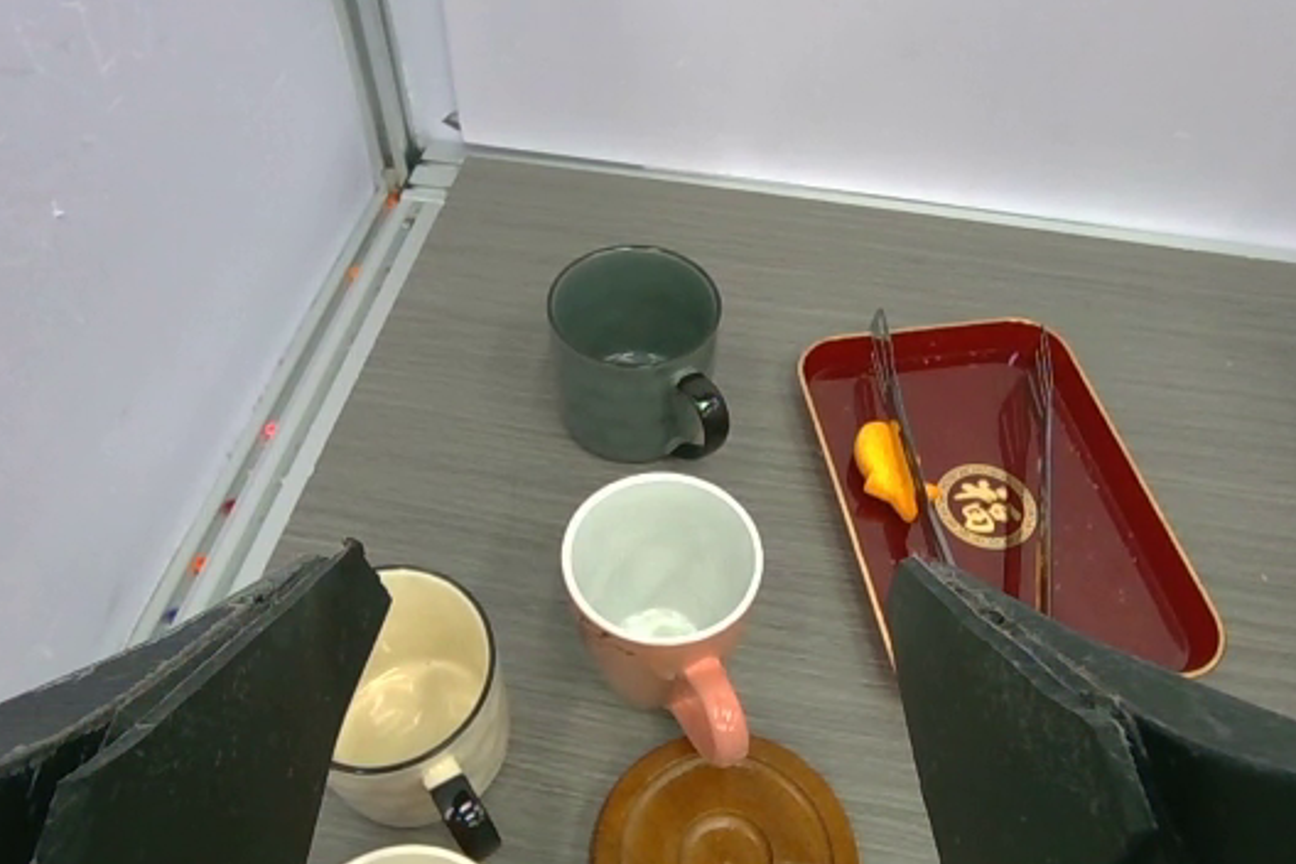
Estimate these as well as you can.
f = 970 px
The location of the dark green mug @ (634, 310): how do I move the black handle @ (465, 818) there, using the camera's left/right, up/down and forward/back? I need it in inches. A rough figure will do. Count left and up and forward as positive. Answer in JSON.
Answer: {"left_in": -2, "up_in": 9, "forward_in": 7}
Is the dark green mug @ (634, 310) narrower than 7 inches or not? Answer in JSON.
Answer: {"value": true}
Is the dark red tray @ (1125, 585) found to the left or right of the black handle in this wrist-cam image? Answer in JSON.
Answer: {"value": "right"}
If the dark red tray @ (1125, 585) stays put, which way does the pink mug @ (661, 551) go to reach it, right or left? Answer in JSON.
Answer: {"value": "right"}
